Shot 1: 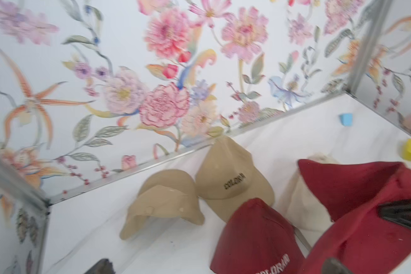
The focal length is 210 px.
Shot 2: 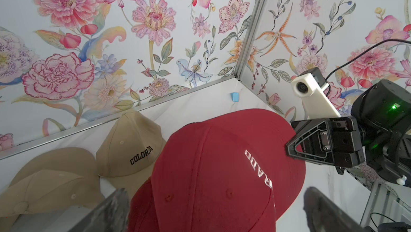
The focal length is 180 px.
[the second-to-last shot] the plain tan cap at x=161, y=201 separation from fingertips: 406 millimeters
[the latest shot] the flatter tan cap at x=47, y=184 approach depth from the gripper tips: 172 millimeters
